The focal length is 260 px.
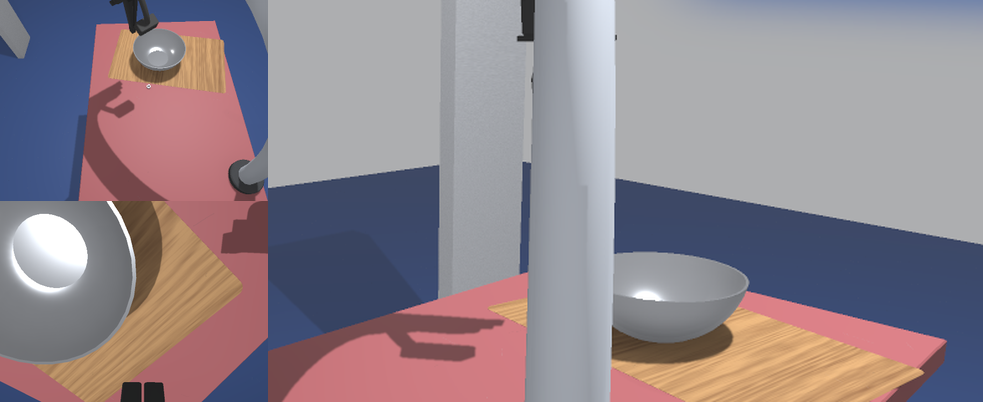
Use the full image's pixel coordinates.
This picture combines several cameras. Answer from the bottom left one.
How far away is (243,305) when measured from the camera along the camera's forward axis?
10.85 inches

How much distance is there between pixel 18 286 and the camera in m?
0.28

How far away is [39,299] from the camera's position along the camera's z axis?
0.29 metres

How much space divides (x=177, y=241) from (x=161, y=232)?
18mm

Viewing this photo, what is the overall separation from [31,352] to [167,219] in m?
0.19

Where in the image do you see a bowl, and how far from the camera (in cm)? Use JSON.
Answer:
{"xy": [47, 263], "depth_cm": 27.4}

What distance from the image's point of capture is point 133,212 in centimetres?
24.8

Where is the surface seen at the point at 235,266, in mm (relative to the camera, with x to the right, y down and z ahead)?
(103, -36, 259)

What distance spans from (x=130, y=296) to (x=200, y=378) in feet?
0.56

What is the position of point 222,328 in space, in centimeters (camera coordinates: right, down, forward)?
(10.0, 3.0, 29.0)

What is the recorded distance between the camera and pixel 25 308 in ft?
0.93

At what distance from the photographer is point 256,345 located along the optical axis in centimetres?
29.5

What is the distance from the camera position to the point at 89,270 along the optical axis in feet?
0.89

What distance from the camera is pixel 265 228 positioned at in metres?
0.24

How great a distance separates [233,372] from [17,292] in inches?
50.26
